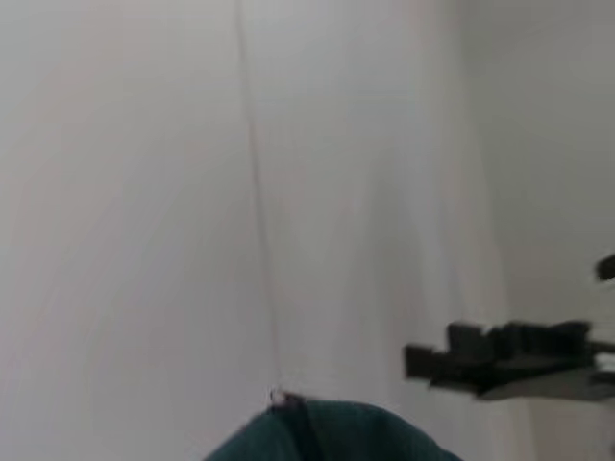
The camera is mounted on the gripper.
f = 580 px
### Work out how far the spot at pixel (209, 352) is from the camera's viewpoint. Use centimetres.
approx. 59.2cm

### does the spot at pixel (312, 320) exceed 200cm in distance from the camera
no

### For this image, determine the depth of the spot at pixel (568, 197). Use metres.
approx. 1.567m

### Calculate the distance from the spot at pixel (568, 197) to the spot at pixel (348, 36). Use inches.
approx. 33.6in

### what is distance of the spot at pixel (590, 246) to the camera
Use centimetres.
approx. 152.1cm

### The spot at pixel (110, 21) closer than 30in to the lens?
yes

